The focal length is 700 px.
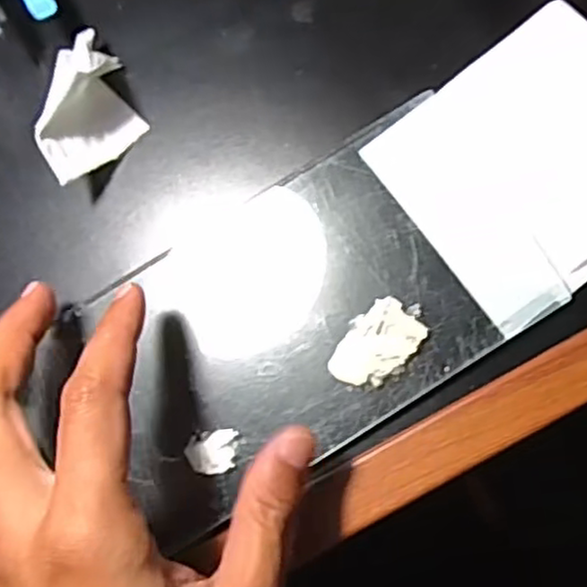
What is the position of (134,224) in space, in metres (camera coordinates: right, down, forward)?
(-0.061, -0.027, 0.298)

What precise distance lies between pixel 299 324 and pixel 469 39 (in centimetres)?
13.6

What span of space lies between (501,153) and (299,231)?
0.086 metres

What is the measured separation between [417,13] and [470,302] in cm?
12.2

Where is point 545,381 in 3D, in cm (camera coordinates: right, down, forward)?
(9.6, 3.3, 25.0)

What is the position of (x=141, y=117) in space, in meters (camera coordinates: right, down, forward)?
(-0.059, -0.071, 0.305)

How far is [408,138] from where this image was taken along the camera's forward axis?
277 millimetres

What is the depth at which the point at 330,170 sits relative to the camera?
283 millimetres

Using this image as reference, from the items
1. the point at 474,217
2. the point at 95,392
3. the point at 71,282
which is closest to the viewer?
the point at 95,392

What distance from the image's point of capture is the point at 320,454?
0.849 feet

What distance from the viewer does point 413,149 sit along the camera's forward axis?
27.6cm

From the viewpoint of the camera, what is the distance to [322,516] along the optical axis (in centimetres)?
26.4

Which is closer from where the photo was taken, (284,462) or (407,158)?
(284,462)

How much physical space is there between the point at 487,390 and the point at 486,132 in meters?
0.103

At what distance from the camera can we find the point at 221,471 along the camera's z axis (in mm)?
267

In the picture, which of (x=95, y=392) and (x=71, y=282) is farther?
(x=71, y=282)

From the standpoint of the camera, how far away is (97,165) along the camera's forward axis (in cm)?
29.6

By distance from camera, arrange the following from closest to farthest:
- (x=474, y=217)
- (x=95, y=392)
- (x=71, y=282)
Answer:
1. (x=95, y=392)
2. (x=474, y=217)
3. (x=71, y=282)

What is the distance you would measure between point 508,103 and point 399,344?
0.106 m

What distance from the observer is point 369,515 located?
254 mm

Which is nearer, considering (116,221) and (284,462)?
(284,462)

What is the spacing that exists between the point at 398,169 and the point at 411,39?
0.056 metres

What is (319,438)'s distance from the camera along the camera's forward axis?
26.1 centimetres
